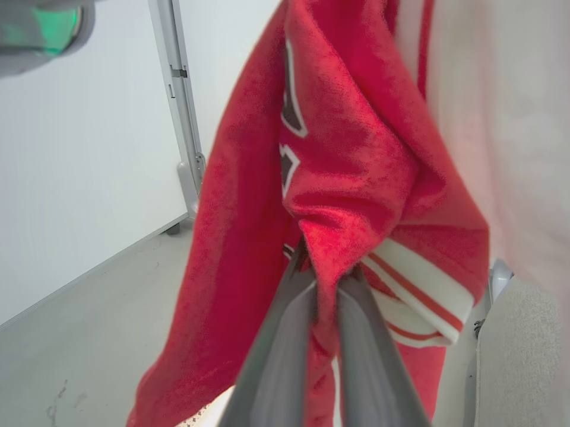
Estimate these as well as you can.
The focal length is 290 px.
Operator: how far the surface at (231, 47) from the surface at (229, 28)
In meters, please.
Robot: 0.043
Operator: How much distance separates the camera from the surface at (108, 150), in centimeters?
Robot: 71.6
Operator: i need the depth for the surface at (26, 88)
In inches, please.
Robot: 22.0
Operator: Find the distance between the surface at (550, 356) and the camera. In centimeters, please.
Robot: 27.7
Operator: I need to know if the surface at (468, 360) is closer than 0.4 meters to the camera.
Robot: no
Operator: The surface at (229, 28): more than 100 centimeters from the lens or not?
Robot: no
